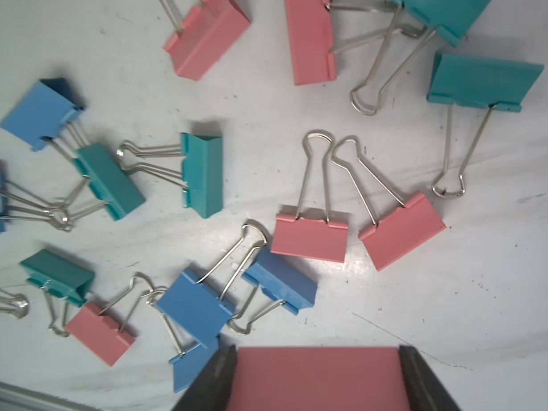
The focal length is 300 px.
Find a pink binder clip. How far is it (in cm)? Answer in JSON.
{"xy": [306, 237], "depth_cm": 20.1}
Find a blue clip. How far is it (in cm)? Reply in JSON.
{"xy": [47, 109], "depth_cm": 20.2}
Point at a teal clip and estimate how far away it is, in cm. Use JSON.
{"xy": [56, 274], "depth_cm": 23.9}
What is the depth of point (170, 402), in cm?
28.0
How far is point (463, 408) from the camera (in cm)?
23.4
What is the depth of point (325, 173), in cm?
19.8
